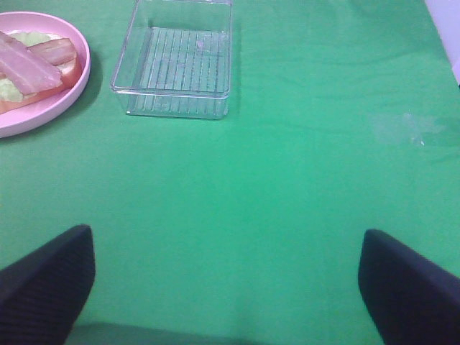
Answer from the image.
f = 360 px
<question>how much further forward from the gripper tips to the plate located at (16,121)
(a) 90.0 centimeters
(b) 49.5 centimeters
(c) 27.2 centimeters</question>
<answer>(c) 27.2 centimeters</answer>
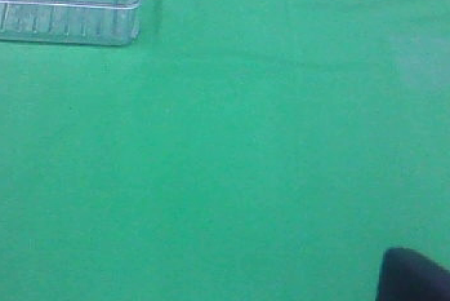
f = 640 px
<question>how much further forward from the gripper tips to the green cloth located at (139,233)
(a) 36.8 centimeters
(b) 21.4 centimeters
(c) 63.3 centimeters
(d) 108.9 centimeters</question>
<answer>(b) 21.4 centimeters</answer>
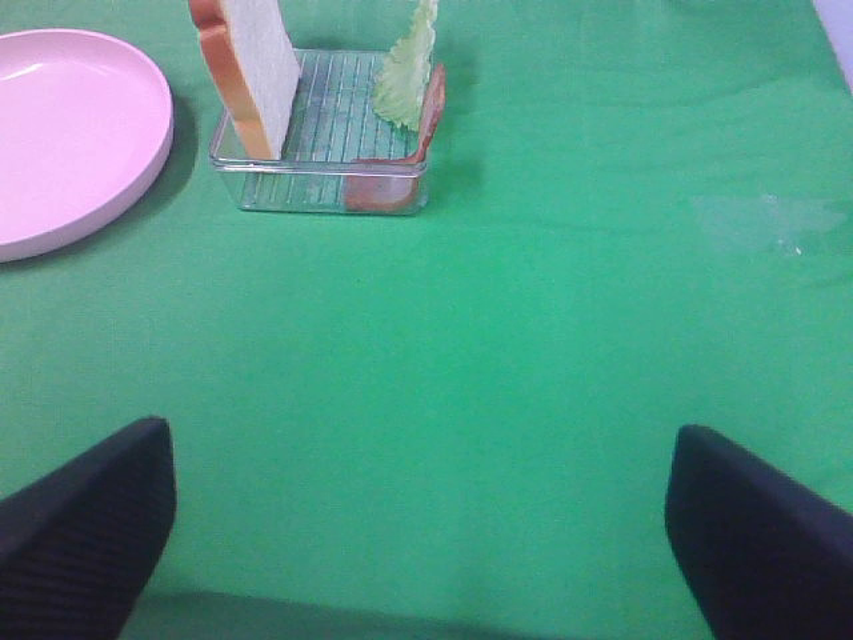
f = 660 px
<question>how much further forward from the gripper tips to the green cloth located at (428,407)
(a) 21.5 centimeters
(b) 46.8 centimeters</question>
<answer>(a) 21.5 centimeters</answer>
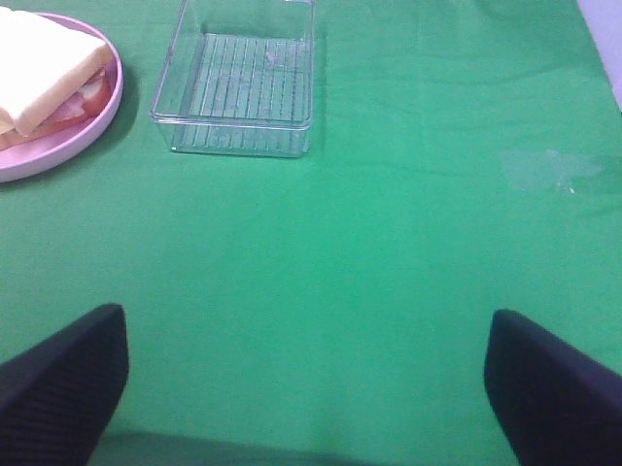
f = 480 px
<question>how much further forward from the gripper tips to the plate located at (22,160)
(a) 12.8 centimeters
(b) 30.5 centimeters
(c) 19.8 centimeters</question>
<answer>(b) 30.5 centimeters</answer>
